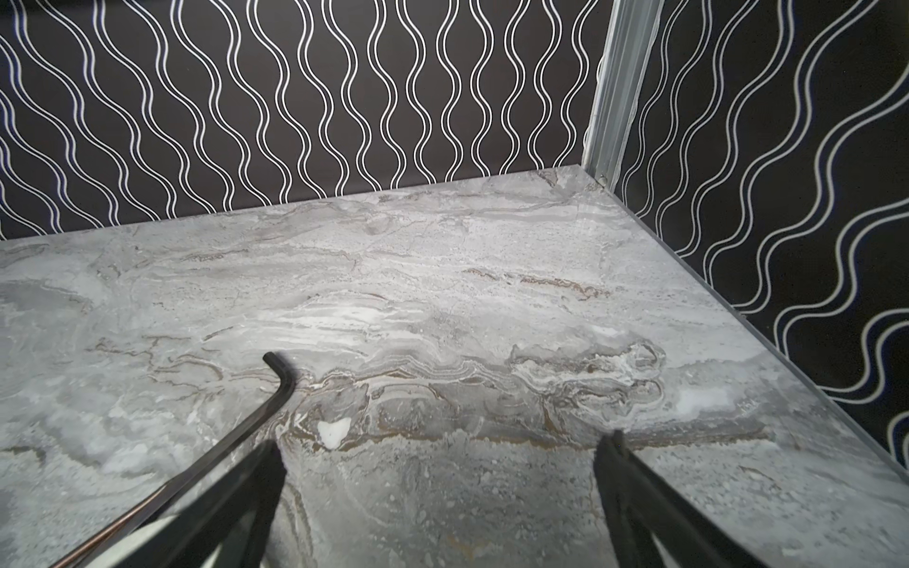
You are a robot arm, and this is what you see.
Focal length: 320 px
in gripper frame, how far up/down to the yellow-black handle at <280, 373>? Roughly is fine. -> down by 7 cm
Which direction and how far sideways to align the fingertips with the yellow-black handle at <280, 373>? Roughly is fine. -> left by 11 cm
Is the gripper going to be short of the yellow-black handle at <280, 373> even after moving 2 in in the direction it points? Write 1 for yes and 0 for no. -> 1
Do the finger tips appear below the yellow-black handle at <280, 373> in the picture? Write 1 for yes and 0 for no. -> 1
